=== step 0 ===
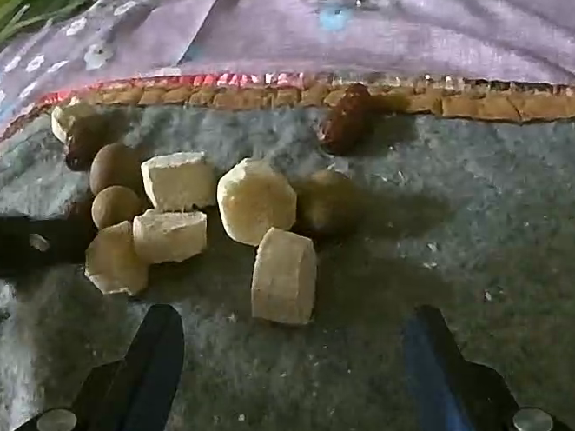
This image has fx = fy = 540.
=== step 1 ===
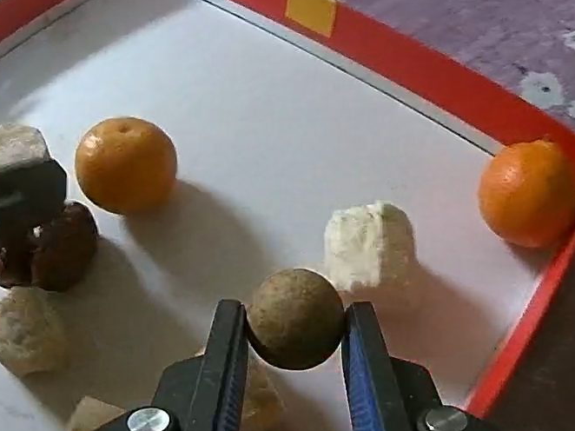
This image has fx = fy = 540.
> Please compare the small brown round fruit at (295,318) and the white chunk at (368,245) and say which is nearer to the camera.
The nearer one is the small brown round fruit.
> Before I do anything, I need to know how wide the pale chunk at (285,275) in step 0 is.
I'd estimate 0.8 inches.
